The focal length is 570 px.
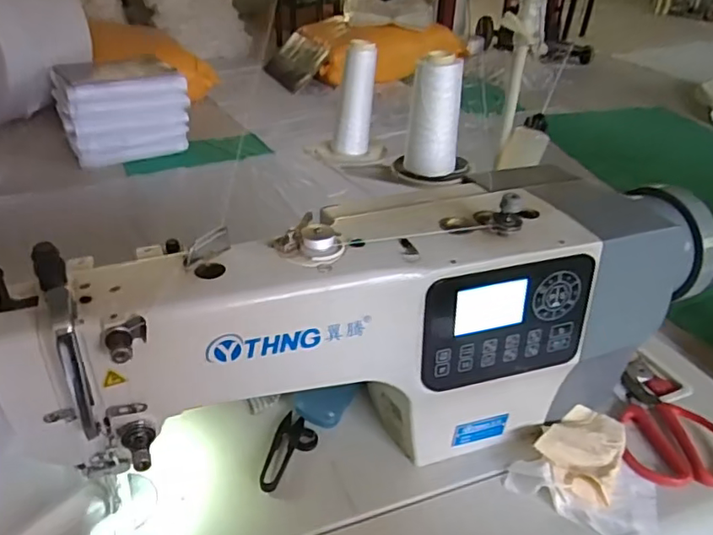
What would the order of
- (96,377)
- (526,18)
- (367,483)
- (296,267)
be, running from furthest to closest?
(526,18), (367,483), (296,267), (96,377)

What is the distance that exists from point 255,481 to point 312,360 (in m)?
0.167

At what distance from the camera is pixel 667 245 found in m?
0.525

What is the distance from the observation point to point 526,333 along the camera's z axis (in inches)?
19.15

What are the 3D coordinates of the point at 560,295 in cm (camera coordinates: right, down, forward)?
(16.4, 2.3, 48.0)

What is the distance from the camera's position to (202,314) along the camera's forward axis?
0.382 meters

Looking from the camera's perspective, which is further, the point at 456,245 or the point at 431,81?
the point at 431,81

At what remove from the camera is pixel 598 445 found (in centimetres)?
56.7

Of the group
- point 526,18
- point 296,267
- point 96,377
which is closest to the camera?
point 96,377

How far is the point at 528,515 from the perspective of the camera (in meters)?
0.512

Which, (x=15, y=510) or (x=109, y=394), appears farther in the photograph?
(x=15, y=510)

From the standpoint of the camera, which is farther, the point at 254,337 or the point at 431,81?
the point at 431,81

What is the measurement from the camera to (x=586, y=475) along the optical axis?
0.533m

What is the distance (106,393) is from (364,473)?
0.260 metres

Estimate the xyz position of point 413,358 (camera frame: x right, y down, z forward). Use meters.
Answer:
(0.044, 0.072, 0.460)

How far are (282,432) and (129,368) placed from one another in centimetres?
22.9

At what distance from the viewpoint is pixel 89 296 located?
376 millimetres

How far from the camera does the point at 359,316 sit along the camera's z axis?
42.5 centimetres

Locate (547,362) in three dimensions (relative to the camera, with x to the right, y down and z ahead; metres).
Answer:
(0.162, 0.082, 0.505)

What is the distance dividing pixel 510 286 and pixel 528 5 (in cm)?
44.3

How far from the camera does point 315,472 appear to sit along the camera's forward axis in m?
0.534

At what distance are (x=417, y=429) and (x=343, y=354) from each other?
5.12 inches

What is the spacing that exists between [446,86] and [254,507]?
59.6 cm
